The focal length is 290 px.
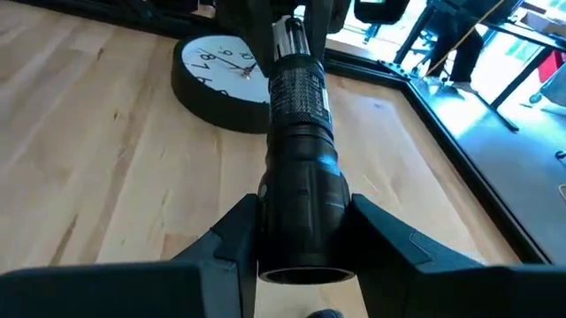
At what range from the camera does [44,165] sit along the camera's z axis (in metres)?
0.246

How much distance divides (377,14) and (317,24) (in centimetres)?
8.9

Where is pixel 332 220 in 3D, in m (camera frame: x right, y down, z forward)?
(0.016, 0.019, 0.091)

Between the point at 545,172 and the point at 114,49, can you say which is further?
the point at 545,172

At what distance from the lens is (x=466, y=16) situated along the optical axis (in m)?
2.065

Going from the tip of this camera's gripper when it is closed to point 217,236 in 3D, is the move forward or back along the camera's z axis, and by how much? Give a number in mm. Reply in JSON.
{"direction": "back", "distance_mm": 37}

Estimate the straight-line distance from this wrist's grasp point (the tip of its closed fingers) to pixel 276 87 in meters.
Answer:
0.055

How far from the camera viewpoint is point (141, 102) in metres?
0.340

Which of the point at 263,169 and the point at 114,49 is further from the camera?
the point at 114,49

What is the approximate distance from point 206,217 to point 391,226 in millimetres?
209

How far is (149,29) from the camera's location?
0.454m

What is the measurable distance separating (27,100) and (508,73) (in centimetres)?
341.1

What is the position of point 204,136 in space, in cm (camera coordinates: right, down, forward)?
(-8.9, -2.7, 33.2)

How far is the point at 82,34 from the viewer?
0.397 meters

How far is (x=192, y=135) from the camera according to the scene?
0.327m

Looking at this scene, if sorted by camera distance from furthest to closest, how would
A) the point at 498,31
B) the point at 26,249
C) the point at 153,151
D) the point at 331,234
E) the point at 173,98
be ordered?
the point at 498,31
the point at 173,98
the point at 153,151
the point at 26,249
the point at 331,234

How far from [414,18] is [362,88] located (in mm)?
2294

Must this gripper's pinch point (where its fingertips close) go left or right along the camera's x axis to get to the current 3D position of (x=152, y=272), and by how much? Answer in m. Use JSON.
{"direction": "left", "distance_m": 0.027}

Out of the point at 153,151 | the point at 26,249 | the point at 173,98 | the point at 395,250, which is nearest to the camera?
the point at 395,250

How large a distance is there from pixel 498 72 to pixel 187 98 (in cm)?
322.3

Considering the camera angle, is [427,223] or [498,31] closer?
[427,223]

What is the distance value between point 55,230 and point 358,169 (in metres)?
0.314

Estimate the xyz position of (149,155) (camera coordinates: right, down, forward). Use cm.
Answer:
(-13.3, -0.4, 28.9)

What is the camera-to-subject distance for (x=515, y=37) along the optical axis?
227.6cm

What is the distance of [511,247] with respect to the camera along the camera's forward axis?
350 millimetres

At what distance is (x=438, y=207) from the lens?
365 millimetres

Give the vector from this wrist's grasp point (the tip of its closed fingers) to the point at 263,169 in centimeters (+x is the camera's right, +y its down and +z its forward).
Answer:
(-3.2, -0.8, 21.5)
